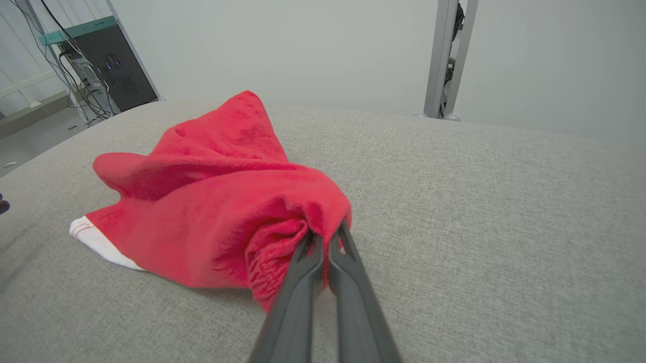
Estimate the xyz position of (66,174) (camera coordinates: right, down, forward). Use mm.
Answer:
(-354, -7, 332)

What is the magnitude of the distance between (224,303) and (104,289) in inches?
3.97

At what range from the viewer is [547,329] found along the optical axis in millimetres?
129

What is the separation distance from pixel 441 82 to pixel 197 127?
52.1cm

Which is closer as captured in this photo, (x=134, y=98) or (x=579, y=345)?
(x=579, y=345)

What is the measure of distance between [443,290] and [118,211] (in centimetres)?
25.6

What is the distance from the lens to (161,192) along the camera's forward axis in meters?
0.18

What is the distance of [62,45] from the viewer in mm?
972

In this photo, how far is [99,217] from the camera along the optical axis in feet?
0.69

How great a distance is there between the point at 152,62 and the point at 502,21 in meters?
0.98

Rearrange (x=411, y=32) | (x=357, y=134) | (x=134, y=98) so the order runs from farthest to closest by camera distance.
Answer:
1. (x=134, y=98)
2. (x=411, y=32)
3. (x=357, y=134)

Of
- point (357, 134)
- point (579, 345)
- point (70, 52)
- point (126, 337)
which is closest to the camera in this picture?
point (579, 345)

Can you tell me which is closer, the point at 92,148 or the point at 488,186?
the point at 488,186

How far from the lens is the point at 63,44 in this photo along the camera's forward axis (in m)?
0.97

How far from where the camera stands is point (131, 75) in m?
1.18

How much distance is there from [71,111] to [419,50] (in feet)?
6.28

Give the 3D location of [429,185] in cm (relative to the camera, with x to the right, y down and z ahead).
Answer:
(9.4, 0.5, 21.7)

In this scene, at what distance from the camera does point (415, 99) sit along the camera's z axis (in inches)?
22.52

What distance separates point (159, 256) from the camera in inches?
6.67

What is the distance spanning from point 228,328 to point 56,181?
1.171ft

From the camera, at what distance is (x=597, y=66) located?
393mm

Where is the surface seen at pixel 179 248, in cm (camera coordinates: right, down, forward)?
(-9.2, 4.5, 16.1)

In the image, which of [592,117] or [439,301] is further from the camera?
[592,117]
